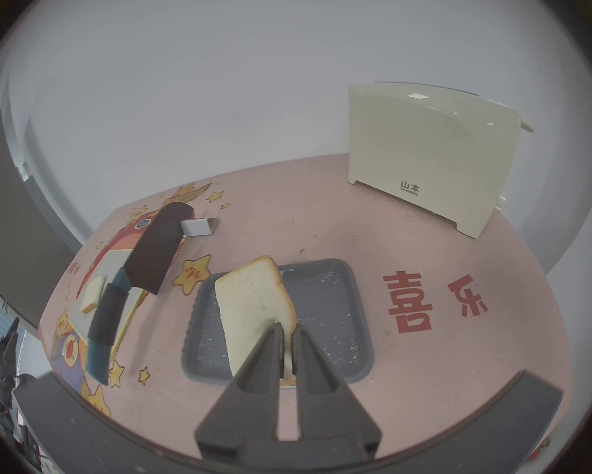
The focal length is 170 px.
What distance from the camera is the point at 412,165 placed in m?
0.18

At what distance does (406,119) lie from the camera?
0.16 metres

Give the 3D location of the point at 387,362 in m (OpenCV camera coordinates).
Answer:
(0.072, 0.097, 0.105)

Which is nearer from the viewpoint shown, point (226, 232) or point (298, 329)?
point (298, 329)

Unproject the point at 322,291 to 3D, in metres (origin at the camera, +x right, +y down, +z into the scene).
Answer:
(0.025, 0.052, 0.158)

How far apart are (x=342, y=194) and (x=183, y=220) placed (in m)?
0.26

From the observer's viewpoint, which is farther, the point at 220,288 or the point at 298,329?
the point at 220,288

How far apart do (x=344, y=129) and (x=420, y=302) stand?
38.3 centimetres

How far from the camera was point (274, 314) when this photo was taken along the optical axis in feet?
0.29

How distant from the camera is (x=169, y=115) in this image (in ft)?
1.04

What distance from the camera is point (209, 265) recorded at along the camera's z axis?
20.6cm

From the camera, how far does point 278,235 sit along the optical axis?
226 mm

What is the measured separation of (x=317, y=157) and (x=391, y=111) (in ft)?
0.82

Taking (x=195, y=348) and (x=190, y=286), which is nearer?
(x=195, y=348)

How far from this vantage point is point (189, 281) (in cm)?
19.2

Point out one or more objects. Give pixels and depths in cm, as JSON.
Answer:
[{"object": "grey plate", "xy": [332, 309], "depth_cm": 14.3}, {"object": "bread slice", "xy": [253, 309], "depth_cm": 9.2}, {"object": "cream toaster", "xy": [428, 151], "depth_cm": 15.8}]

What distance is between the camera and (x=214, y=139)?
374 mm

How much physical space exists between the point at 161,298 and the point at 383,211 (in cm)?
32.2
